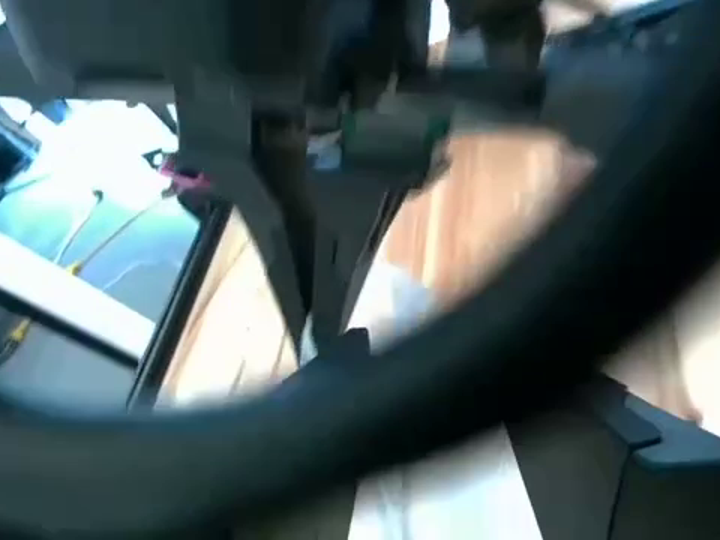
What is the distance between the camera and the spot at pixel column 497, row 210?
Its depth is about 0.398 meters.
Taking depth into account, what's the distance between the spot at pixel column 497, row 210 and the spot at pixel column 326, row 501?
Just about 0.361 meters.
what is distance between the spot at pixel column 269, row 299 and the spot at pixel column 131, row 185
Looks like 3.183 meters.
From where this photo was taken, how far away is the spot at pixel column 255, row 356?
About 0.446 meters.
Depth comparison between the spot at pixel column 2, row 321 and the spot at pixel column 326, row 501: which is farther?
It would be the spot at pixel column 2, row 321.
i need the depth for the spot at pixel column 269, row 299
Maybe 0.485 meters.
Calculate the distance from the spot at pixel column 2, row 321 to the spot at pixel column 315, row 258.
Around 3.463 meters, point to point.
